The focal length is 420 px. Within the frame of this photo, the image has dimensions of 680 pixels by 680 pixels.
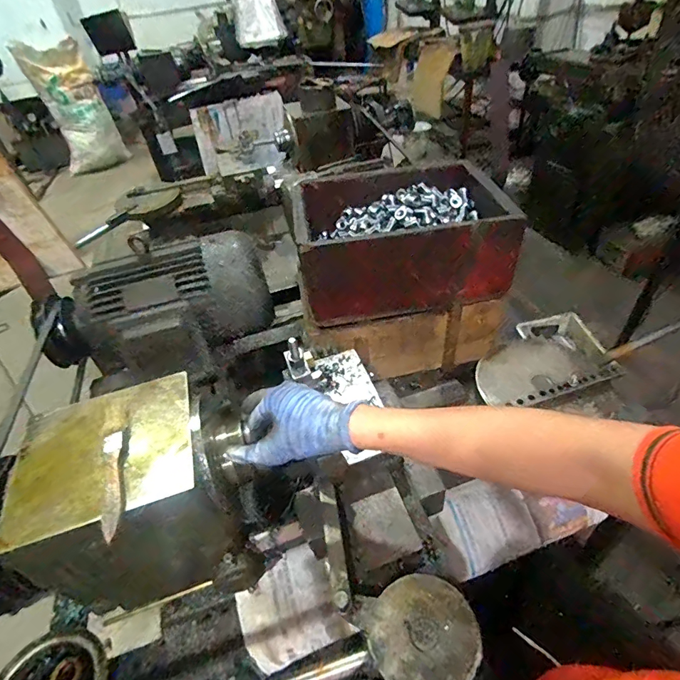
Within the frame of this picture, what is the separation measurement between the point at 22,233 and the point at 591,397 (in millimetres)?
1007

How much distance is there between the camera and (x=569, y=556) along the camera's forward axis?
0.575m

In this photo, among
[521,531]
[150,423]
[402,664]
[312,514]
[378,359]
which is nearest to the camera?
[402,664]

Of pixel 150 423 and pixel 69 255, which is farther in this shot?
pixel 69 255

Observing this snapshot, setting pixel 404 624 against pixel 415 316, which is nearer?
pixel 404 624

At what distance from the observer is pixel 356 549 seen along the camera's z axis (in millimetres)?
468

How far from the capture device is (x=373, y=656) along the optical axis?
1.258 feet

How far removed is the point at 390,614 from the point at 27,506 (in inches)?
14.03

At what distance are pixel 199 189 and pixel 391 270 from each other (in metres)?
0.933

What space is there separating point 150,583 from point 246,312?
0.408 meters

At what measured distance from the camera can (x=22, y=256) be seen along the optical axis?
821 mm

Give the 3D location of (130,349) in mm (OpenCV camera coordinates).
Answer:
(-321, 14, 644)

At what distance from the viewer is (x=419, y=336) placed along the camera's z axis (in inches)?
30.14

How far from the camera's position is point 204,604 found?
1.862 ft

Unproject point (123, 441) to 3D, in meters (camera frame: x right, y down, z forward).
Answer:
(-0.216, 0.101, 0.420)

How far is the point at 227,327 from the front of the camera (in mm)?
713

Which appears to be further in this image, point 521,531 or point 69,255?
point 69,255

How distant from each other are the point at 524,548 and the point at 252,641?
1.277 ft

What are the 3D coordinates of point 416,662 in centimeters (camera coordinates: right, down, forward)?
(7.0, 29.2, 37.6)

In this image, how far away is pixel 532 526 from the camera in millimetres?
582

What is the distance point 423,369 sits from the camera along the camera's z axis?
2.691 feet

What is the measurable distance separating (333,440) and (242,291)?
400 millimetres

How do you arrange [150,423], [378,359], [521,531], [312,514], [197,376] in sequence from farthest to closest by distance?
[378,359] > [197,376] > [521,531] > [312,514] > [150,423]
